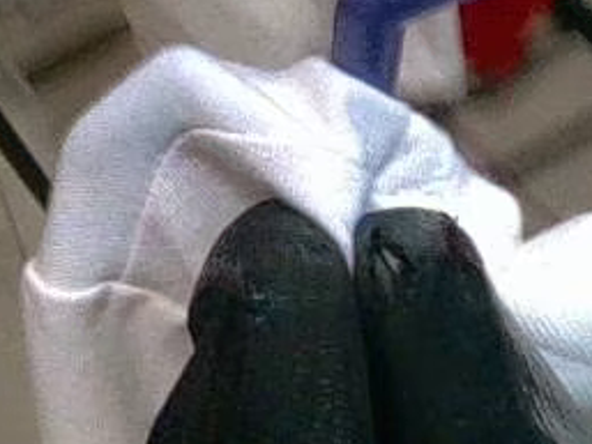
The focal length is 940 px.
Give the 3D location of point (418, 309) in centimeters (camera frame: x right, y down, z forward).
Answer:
(0.9, 0.7, 7.4)

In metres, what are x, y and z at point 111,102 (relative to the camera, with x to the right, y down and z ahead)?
(-0.021, -0.014, 0.108)

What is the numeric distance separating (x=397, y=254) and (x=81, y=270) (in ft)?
0.16

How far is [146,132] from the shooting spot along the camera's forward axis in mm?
104

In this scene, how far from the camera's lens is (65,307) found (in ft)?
0.39

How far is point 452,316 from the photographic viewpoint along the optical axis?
0.237 ft

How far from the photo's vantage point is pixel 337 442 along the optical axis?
0.06m

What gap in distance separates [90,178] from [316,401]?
0.05m

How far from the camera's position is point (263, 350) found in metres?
0.07

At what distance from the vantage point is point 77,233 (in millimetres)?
113

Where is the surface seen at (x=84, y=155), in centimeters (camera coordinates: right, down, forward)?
(-2.5, -0.8, 11.0)

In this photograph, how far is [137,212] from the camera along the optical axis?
0.11 meters

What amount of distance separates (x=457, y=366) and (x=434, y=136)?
4.8cm

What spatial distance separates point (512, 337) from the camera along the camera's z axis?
74mm

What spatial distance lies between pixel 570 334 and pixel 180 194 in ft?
0.17

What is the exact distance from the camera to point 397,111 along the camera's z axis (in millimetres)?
110
